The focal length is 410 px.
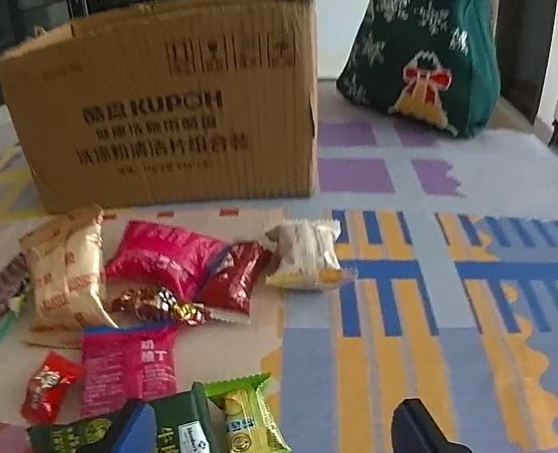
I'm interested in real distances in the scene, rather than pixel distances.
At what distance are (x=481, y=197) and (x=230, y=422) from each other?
27.4 cm

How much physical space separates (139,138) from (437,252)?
0.224 metres

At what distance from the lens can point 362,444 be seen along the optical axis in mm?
162

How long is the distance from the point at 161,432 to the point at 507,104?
11.283ft

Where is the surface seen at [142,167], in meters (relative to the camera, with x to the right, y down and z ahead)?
(-0.102, -0.047, 0.297)

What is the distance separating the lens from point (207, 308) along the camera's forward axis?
0.221 metres

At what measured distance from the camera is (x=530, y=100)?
2.519 metres

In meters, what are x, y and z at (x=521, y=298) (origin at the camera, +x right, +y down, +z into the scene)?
(0.156, 0.040, 0.227)

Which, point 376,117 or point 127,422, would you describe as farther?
point 376,117

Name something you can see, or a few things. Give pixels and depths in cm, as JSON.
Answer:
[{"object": "dark green snack pack", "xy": [182, 448], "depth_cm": 14.3}, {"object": "cardboard box", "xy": [168, 114], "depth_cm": 27.1}]

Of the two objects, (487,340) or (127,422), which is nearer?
(127,422)

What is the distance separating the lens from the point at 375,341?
8.19 inches

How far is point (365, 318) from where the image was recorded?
22.2cm

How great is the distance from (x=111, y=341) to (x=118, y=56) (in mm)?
181

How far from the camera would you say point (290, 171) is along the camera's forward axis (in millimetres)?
303

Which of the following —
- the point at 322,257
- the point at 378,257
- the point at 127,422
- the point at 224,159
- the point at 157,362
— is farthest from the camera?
the point at 224,159

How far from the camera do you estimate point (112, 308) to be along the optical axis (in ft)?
0.714

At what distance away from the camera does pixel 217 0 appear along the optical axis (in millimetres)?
345
